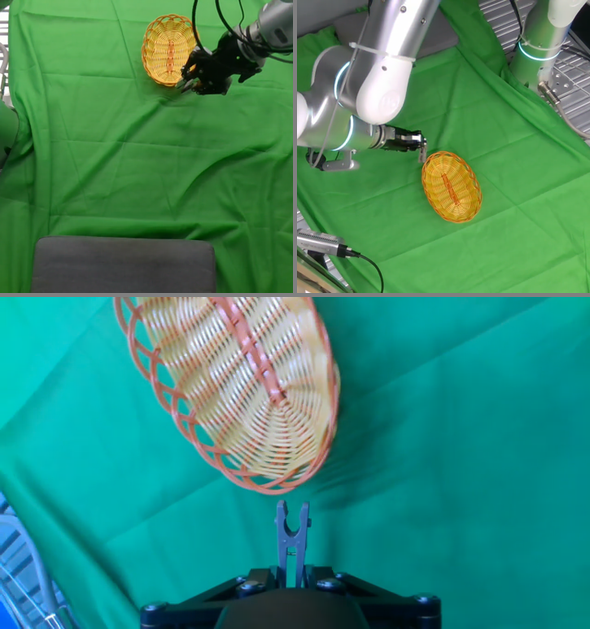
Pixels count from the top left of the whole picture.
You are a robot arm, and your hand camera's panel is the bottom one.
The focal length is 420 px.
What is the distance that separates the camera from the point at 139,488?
427mm

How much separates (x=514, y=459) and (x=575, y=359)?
6.4cm

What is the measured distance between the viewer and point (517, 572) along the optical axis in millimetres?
272

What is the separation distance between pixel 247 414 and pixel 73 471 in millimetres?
263

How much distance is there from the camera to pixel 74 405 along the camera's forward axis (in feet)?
1.422

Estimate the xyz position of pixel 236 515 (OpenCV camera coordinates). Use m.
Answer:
(-0.055, 0.050, 0.375)

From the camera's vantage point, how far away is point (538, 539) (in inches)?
10.22

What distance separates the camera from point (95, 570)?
500mm

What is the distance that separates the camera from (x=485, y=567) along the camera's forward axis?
281 mm

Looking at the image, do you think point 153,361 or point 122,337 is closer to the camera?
point 153,361

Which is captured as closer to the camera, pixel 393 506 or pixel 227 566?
pixel 393 506

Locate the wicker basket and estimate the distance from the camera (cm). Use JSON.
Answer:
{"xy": [234, 384], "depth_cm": 32.2}

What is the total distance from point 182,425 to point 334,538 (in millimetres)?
148

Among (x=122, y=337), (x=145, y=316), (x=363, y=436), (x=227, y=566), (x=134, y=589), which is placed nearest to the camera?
(x=363, y=436)

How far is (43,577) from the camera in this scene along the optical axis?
54.4 cm

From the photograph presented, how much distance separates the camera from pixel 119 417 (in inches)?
16.01

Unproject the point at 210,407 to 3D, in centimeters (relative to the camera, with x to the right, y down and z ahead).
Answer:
(-6.9, -4.0, 32.9)

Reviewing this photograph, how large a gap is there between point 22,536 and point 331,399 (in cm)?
49.2
